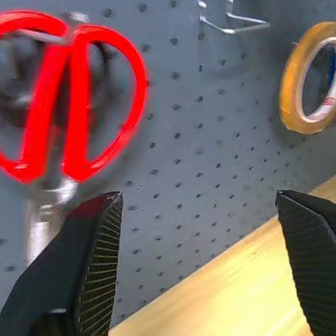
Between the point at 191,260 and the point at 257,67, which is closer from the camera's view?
the point at 257,67

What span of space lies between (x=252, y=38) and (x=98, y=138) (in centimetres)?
14.4

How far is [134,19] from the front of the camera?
202mm

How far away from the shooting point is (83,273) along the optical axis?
0.216 feet

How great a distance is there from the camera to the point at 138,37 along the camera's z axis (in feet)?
0.682

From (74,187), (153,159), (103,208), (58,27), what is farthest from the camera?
(153,159)

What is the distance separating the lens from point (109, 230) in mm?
85

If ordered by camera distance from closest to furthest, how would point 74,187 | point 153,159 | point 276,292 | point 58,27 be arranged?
point 58,27 → point 74,187 → point 153,159 → point 276,292

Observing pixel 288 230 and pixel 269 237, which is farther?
pixel 269 237

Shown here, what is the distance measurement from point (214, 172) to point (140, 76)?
0.497ft

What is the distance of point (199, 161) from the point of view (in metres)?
0.291

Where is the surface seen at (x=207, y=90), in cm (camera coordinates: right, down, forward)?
(3.0, -5.8, 26.0)

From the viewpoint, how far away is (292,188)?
42.4cm

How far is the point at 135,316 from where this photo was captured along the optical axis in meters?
0.328

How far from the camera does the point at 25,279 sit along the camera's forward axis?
66 millimetres

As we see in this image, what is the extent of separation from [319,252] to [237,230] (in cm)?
31.3

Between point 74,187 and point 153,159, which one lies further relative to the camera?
point 153,159

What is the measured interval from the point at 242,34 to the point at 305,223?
0.674 ft

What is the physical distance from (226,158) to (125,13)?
6.28 inches

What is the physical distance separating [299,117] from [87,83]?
23.2cm

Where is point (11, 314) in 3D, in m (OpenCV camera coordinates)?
(-0.027, 0.026, 0.060)

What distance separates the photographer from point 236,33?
0.831ft

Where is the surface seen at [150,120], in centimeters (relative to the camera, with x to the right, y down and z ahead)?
(-1.2, -3.3, 23.9)
